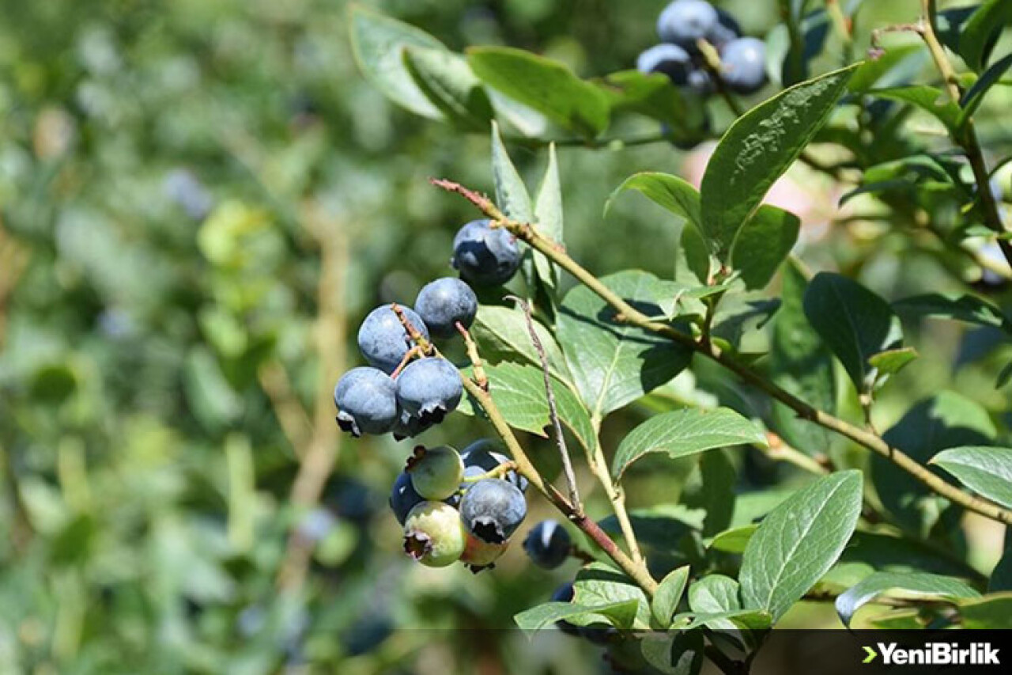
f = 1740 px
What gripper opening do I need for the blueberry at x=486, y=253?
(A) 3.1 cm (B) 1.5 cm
B
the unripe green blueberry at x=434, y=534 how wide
1.3 cm
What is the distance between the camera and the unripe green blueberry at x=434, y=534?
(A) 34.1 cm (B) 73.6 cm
A
